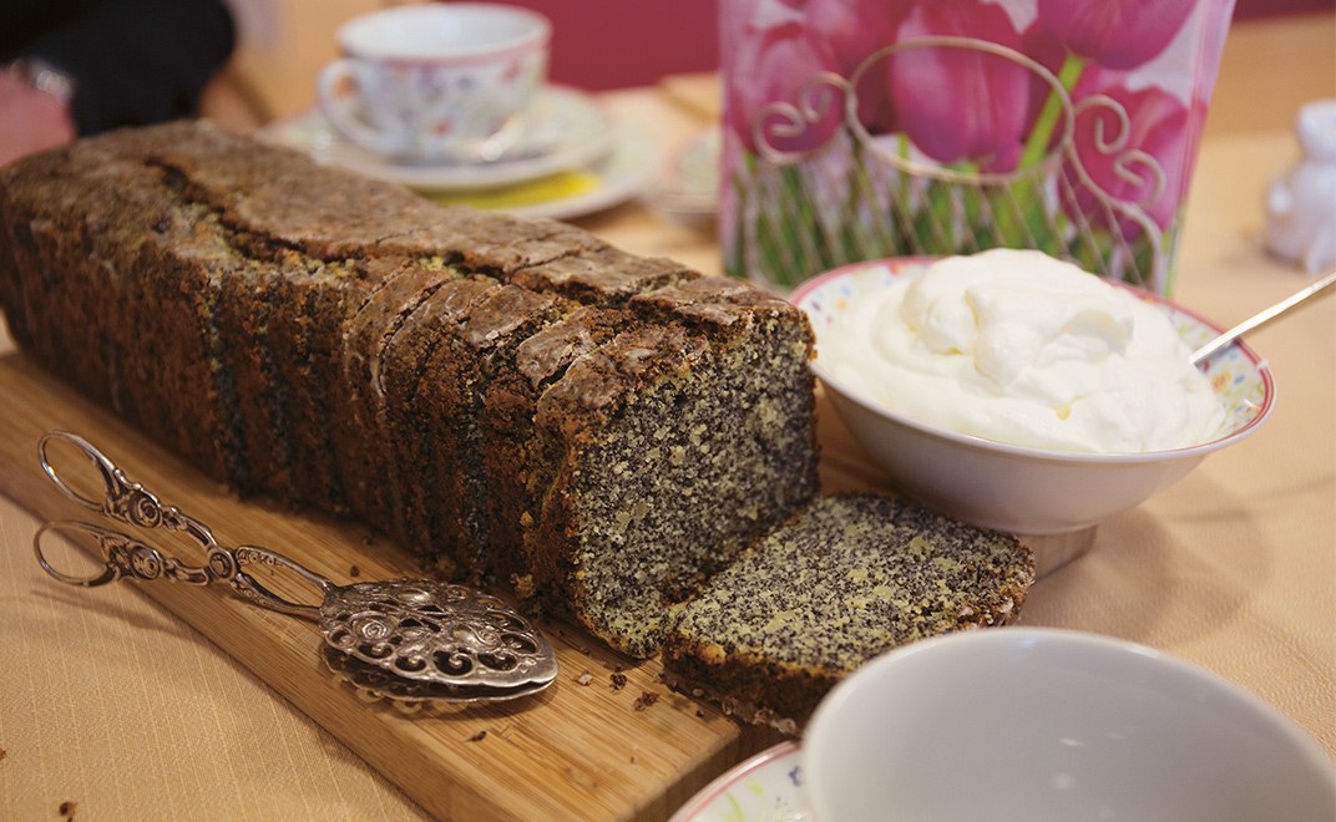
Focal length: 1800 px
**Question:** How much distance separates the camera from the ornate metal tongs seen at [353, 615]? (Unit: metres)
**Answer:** The depth is 0.570 m.

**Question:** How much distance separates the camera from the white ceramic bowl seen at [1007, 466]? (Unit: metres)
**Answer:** The depth is 0.591 m.

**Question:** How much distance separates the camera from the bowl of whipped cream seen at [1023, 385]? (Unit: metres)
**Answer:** The depth is 0.601 m.

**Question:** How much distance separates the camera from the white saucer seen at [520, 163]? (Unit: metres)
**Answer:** The depth is 0.894 m.

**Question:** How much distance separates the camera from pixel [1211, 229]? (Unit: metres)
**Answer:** The depth is 0.904 m.

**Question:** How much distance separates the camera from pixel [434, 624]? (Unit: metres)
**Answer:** The depth is 0.567 m.

